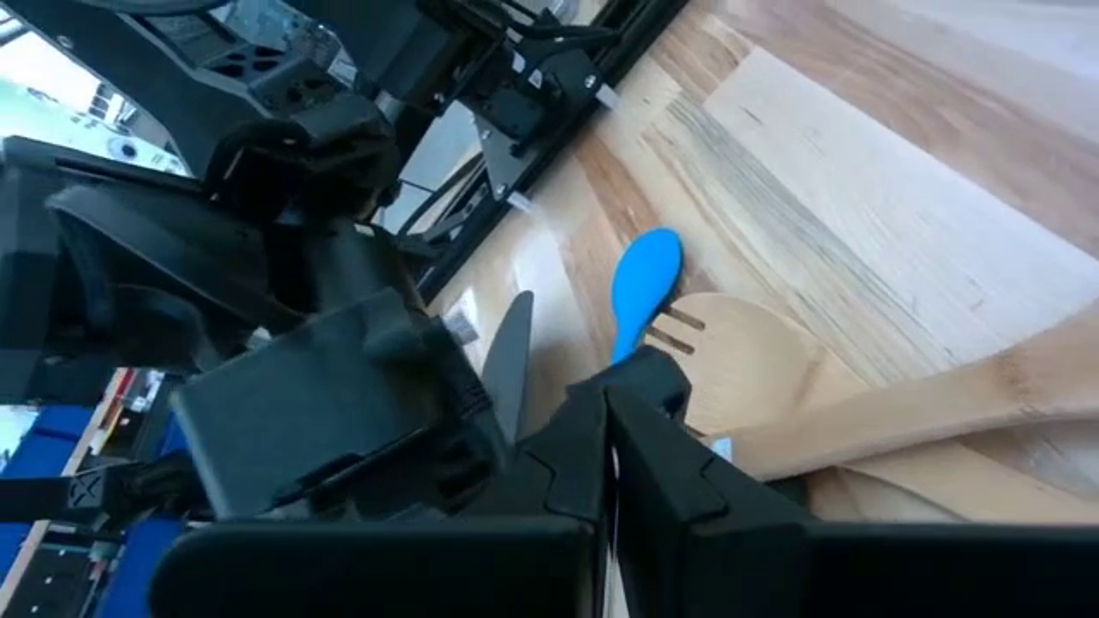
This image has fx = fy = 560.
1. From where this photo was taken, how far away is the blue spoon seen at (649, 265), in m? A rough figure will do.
Roughly 0.30 meters from the viewpoint.
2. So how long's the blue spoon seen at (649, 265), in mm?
About 66 millimeters, I think.
